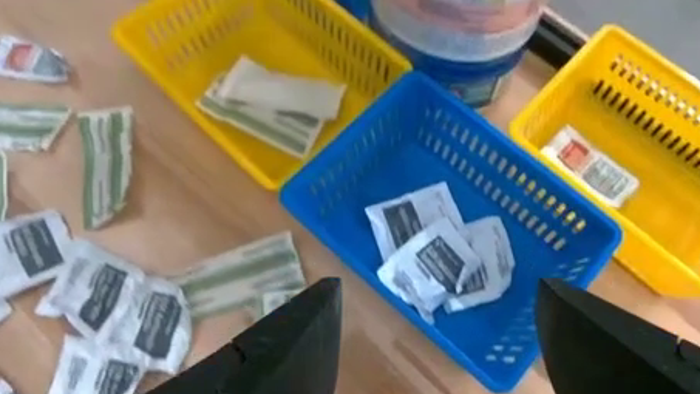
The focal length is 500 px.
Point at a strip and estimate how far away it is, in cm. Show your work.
Location: (102, 124)
Endpoints: (83, 169), (130, 167)
Size in the image = sqrt((130 - 83)**2 + (169 - 167)**2) = 47 px
Actual size ~ 3.1 cm
Distance from the camera = focal length * actual size / size in the image = 500 * 3.1 / 47 = 33.0 cm
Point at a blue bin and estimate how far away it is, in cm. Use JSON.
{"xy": [417, 141], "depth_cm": 33.4}
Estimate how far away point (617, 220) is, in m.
0.271
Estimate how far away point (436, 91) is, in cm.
29.0
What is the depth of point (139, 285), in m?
0.292
